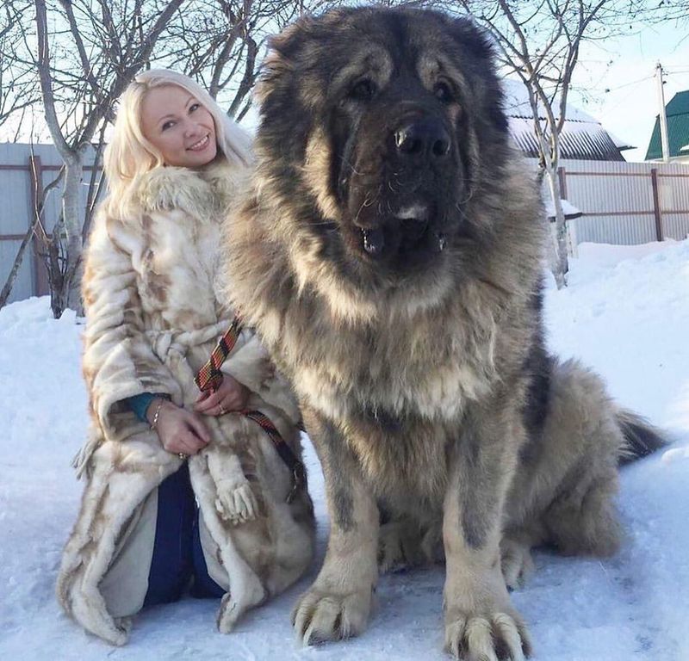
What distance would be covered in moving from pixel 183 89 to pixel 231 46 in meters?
7.19

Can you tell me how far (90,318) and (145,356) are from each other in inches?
10.3

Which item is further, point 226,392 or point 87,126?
point 87,126

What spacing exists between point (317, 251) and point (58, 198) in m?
14.2

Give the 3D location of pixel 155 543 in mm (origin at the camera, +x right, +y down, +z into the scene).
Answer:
(-563, 635, 2363)

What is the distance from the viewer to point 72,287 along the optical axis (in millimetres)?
9586

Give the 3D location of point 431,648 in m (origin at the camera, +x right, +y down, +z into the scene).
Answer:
(0.21, 0.77, 1.93)

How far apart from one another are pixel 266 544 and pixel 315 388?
0.53 m

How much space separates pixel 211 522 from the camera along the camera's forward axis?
2303mm

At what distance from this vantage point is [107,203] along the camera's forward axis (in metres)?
2.74

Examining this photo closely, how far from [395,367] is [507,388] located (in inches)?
12.0

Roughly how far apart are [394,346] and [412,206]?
1.33 ft

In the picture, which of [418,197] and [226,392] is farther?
[226,392]

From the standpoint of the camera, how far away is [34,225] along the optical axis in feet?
34.8

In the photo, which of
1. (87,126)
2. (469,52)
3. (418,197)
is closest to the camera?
(418,197)

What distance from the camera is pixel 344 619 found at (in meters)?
2.03

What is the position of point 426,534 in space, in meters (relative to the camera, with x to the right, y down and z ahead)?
(0.26, 0.65, 2.53)

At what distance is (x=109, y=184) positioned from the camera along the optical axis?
2.79 metres

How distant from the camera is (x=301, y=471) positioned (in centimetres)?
260

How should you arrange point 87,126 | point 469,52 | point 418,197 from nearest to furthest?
1. point 418,197
2. point 469,52
3. point 87,126

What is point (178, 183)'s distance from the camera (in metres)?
2.59

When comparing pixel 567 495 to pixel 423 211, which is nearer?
pixel 423 211

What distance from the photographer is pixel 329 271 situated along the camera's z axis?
85.6 inches
